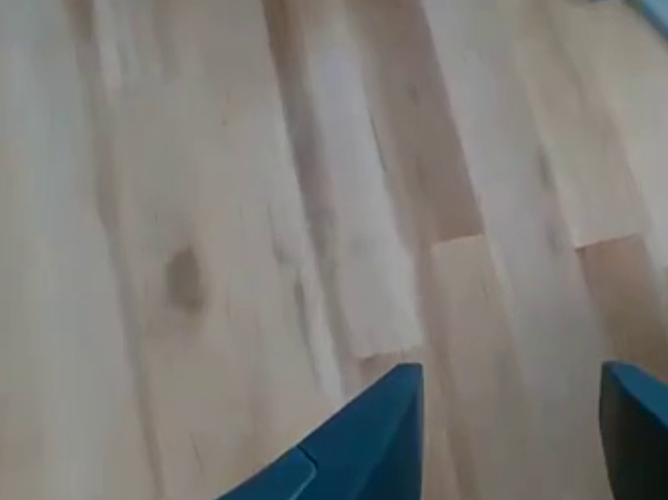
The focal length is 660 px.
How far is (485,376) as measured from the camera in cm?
31.6

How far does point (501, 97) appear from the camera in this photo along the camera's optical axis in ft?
1.180

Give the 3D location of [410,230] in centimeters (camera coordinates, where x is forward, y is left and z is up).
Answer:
(34.2, -4.1, 1.0)

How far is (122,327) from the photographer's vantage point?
0.340m

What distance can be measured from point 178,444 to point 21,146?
0.177 m

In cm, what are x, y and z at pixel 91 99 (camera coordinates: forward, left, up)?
(37.8, 12.5, 7.9)

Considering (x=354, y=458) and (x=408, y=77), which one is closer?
(x=354, y=458)

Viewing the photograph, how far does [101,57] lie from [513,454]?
0.303 metres

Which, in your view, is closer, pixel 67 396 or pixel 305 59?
pixel 67 396

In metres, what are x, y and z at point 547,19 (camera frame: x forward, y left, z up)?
(0.372, -0.125, 0.135)

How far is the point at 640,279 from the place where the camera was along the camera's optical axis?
0.323 m

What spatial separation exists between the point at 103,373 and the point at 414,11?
255 millimetres

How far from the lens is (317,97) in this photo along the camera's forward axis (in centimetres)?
36.8

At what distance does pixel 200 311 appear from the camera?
0.339 meters

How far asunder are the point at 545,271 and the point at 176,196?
7.68 inches

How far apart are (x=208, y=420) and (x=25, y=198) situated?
149mm

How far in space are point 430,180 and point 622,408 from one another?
0.269 metres

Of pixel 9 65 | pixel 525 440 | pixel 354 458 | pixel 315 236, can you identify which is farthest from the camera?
pixel 9 65

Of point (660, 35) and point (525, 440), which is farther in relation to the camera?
point (660, 35)

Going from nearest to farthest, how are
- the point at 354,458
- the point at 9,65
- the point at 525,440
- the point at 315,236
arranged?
the point at 354,458 < the point at 525,440 < the point at 315,236 < the point at 9,65

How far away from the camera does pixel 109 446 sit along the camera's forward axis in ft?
1.062

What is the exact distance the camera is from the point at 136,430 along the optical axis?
1.065 feet

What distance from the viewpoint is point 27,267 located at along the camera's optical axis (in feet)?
1.159
